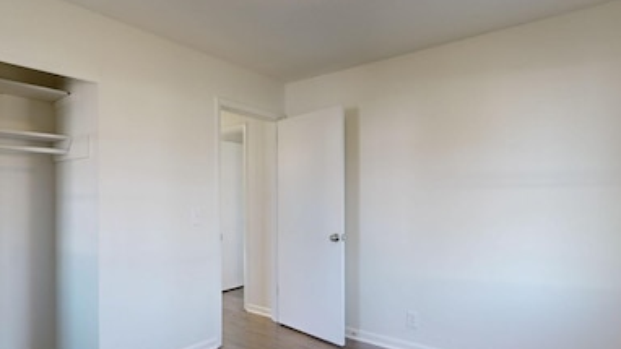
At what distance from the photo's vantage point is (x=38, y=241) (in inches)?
107

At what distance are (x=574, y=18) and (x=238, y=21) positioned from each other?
2126 mm

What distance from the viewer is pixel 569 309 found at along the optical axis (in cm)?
274

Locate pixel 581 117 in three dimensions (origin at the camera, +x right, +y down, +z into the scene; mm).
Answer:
(1650, -340, 2783)

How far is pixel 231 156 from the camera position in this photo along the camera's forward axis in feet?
18.5

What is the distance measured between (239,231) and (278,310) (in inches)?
79.0

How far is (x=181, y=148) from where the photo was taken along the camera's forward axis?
3.01 metres

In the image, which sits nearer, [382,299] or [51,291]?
[51,291]

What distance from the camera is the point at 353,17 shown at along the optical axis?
8.93ft

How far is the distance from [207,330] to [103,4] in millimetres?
2479

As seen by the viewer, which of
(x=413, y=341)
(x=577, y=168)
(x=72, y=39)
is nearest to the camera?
(x=72, y=39)

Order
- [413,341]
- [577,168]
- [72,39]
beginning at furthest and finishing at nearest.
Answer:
[413,341] > [577,168] > [72,39]

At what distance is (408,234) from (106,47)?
264 centimetres

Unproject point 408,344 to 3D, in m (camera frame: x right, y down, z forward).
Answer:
(0.77, 1.39, 3.31)

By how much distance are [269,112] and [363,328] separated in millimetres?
2185

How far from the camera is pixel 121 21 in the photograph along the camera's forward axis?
2617 millimetres

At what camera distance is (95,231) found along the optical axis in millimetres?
2427

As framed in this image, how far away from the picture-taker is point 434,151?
330 cm

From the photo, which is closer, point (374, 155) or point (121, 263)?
point (121, 263)

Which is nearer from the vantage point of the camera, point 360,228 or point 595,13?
point 595,13

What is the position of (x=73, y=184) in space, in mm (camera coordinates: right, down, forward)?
(-1659, 69, 2601)

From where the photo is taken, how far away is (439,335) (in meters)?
3.19

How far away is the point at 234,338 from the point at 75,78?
2.47 m
